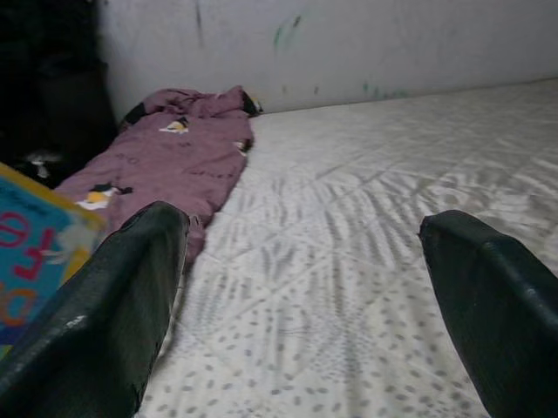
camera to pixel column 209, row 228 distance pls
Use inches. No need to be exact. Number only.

22

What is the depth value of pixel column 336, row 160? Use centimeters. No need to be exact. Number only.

78

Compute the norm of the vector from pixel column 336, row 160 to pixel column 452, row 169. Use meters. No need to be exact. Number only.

0.23

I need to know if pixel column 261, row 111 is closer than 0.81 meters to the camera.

nope

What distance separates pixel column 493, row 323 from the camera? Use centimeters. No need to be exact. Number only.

7

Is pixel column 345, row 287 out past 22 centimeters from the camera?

yep

